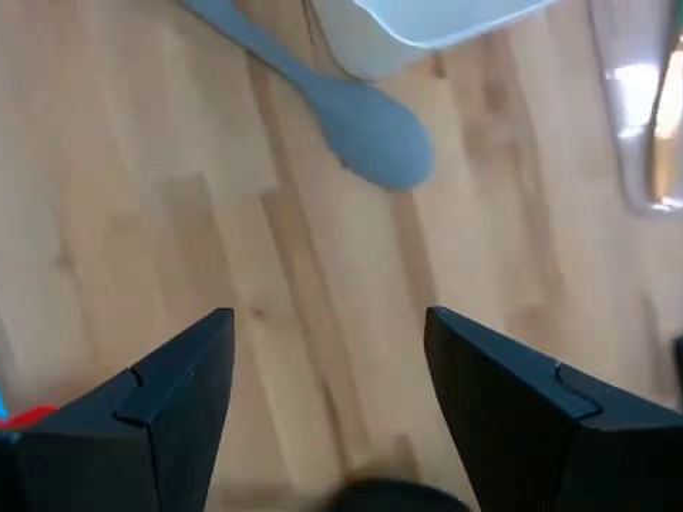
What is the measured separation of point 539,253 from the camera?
348 millimetres

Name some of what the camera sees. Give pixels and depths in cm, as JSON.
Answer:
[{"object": "grey spoon", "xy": [343, 113], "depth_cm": 30.0}]

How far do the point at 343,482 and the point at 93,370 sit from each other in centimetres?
17.8

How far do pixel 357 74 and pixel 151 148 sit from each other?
0.449ft

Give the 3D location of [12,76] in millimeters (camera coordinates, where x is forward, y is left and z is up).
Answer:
(242, 186, 102)

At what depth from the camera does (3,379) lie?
0.25 m

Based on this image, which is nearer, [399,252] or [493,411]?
[493,411]

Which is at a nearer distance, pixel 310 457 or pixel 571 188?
pixel 310 457

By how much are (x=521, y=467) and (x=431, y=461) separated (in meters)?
0.28

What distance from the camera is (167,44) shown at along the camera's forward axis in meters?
0.27

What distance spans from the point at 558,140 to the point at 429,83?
0.11m

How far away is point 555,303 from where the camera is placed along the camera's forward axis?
354 mm

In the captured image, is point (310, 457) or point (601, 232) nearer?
point (310, 457)

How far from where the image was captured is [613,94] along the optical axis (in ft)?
1.18

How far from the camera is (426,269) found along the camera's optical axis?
32.3 centimetres

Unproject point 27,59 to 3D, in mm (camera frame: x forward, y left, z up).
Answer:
(244, 178, 112)

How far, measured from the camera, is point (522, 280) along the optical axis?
34.5 centimetres

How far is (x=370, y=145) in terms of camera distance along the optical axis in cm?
30.6
